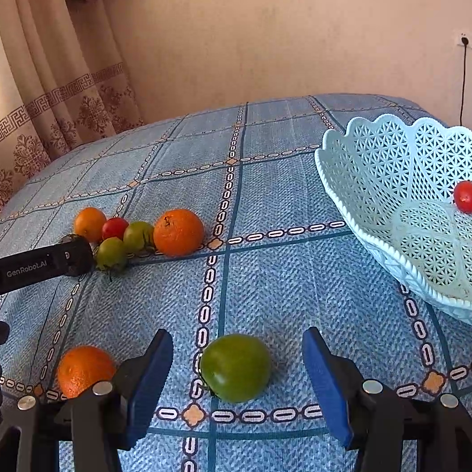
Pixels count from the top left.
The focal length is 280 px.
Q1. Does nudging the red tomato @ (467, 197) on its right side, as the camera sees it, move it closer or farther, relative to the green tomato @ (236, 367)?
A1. closer

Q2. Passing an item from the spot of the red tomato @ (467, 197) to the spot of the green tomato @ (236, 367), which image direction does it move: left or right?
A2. left

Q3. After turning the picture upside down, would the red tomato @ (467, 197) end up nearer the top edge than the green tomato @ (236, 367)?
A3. no

